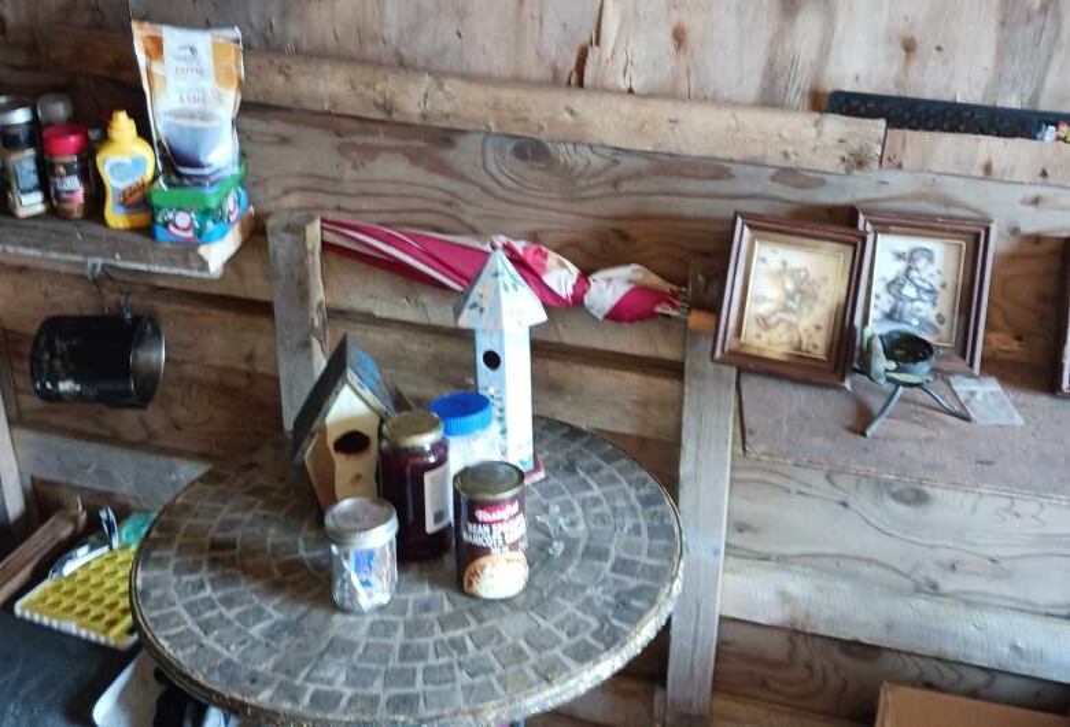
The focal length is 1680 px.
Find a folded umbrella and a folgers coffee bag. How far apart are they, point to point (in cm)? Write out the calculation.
Folded umbrella: at (523, 255), depth ≈ 248.6 cm
Folgers coffee bag: at (192, 98), depth ≈ 248.8 cm
Difference in the image plane ≈ 54.2 cm
Depth difference = 248.8 - 248.6 = 0.2 cm
Total distance = sqrt(difference in the image plane^2 + depth difference^2) = sqrt(54.2^2 + 0.2^2) = 54.2 cm
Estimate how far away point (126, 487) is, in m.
3.019
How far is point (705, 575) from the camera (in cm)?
266.1
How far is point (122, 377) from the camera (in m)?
2.650
